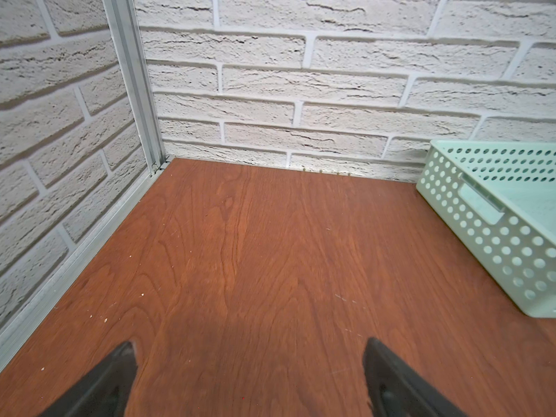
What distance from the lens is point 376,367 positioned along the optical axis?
87mm

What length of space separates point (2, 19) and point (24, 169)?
0.454 ft

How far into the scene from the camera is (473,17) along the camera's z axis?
1.197ft

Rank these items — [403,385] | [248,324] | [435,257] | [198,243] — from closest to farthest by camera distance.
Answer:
1. [403,385]
2. [248,324]
3. [198,243]
4. [435,257]

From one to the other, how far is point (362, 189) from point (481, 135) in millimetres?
226

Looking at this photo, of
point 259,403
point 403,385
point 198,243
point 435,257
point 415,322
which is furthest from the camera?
point 435,257

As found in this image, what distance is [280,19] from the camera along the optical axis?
1.199ft

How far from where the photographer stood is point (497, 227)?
1.028 feet

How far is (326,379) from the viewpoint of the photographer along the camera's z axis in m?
0.211

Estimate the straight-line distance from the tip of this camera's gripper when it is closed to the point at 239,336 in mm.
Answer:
153

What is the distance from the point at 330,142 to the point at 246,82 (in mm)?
189

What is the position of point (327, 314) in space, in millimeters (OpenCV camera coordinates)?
(51, 107, 257)

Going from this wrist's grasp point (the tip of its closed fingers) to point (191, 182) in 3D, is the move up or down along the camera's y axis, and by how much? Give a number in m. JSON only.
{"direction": "up", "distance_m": 0.096}

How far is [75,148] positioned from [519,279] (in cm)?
57.3

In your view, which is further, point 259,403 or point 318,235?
point 318,235

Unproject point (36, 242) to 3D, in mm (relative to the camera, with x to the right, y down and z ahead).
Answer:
(-303, 39, 259)

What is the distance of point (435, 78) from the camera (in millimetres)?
408

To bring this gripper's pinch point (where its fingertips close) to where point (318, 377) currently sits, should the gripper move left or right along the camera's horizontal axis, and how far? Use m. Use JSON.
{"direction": "right", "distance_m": 0.046}

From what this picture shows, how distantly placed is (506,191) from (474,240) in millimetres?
187

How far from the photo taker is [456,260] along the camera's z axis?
0.336 meters

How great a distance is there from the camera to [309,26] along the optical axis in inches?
14.55

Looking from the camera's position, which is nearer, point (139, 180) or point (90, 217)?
point (90, 217)

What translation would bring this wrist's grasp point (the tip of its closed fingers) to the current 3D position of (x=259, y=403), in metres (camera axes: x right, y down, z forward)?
(-0.005, 0.100, 0.098)

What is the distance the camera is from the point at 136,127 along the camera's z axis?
0.429 m

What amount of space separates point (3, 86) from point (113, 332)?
0.261m

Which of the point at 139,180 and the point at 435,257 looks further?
the point at 139,180

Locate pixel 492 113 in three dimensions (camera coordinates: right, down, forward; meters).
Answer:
(0.354, -0.148, 0.437)
